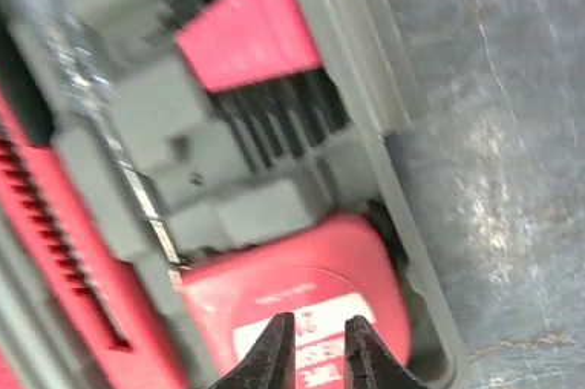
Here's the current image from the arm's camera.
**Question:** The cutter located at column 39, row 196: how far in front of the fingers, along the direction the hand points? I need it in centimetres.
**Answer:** The cutter located at column 39, row 196 is 4.7 cm ahead.

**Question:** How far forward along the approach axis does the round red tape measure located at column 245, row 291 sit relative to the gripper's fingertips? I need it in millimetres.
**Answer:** Roughly 21 mm ahead of the tips.

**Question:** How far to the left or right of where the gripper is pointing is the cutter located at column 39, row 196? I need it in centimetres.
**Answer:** Approximately 8.3 cm left.

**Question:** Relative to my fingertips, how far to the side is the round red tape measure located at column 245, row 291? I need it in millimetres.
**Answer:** For the round red tape measure located at column 245, row 291: 21 mm left.

